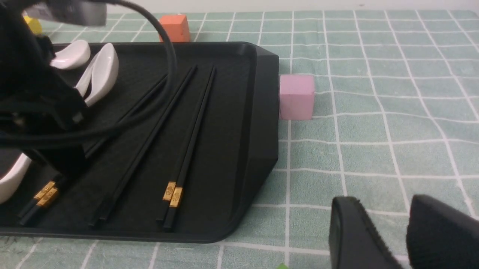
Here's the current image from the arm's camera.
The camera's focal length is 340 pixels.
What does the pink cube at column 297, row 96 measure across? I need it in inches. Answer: 1.4in
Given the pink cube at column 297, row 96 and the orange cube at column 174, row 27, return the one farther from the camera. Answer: the orange cube
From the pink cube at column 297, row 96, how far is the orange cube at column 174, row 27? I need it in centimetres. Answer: 23.3cm
